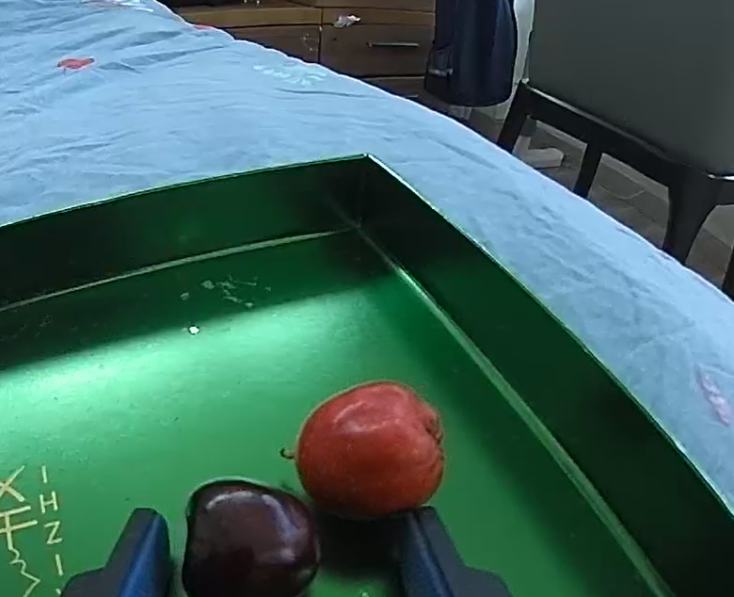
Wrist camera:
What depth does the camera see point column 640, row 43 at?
75.8 cm.
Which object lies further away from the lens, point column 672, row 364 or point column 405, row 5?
Point column 405, row 5.
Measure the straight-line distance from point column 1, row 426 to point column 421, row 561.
12.2 cm.
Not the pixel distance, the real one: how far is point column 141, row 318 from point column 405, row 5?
161.7 cm.
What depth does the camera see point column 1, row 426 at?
13.8 cm.
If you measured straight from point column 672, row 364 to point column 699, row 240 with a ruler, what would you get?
159.4 cm.
